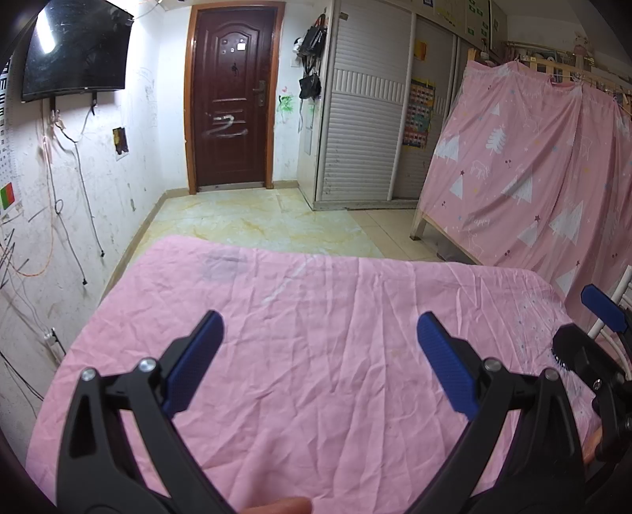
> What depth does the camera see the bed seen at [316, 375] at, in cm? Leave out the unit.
15.6
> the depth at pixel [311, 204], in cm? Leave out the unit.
211.9
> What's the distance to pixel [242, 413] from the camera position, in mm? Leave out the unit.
124
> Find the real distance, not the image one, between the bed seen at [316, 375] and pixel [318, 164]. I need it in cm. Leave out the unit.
191.3
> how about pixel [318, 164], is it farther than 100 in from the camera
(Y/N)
N
